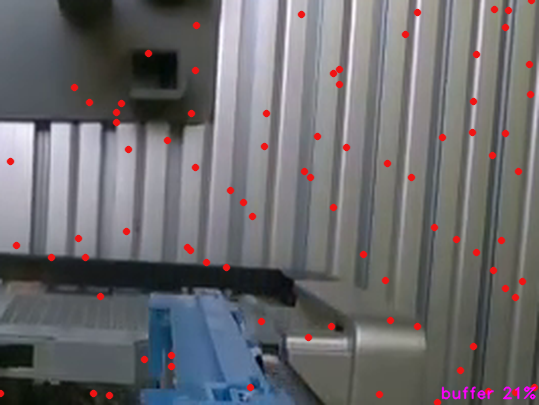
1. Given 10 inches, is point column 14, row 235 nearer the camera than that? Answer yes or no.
No
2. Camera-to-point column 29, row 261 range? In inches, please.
~17.8 inches
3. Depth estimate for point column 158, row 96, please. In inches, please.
~17.4 inches
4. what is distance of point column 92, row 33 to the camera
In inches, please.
~18.5 inches
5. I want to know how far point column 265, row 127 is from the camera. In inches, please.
~19.7 inches
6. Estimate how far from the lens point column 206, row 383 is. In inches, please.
~5.8 inches
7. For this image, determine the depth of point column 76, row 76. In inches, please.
~18.4 inches
